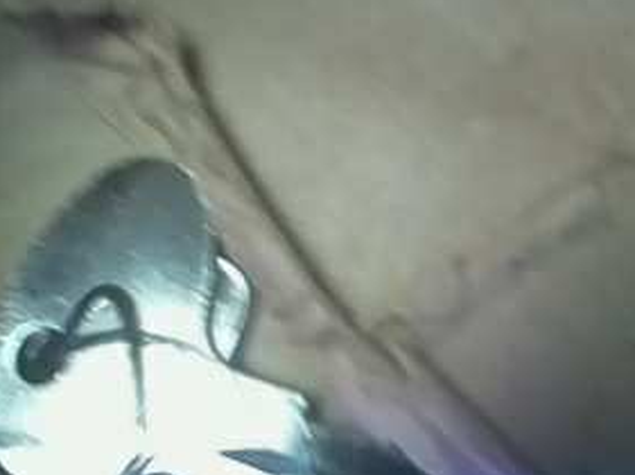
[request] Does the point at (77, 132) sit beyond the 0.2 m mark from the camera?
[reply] no
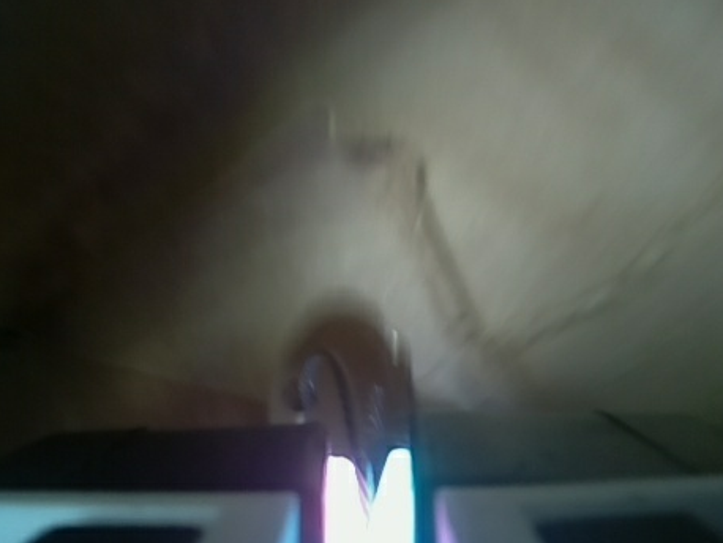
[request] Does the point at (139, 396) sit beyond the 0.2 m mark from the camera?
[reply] no
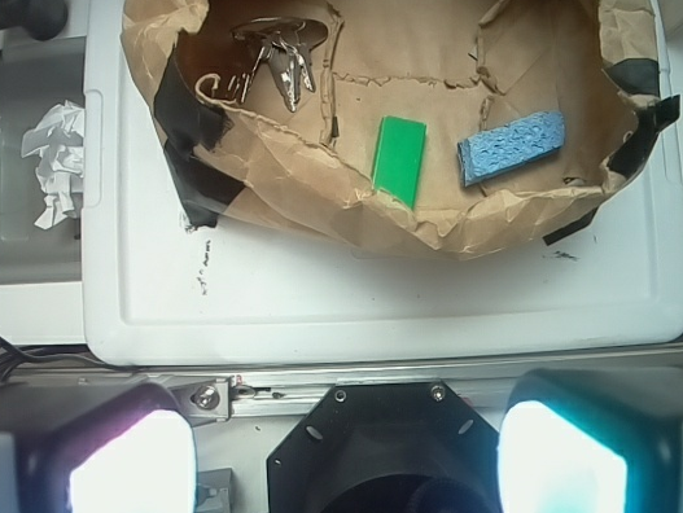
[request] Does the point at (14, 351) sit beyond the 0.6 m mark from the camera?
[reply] no
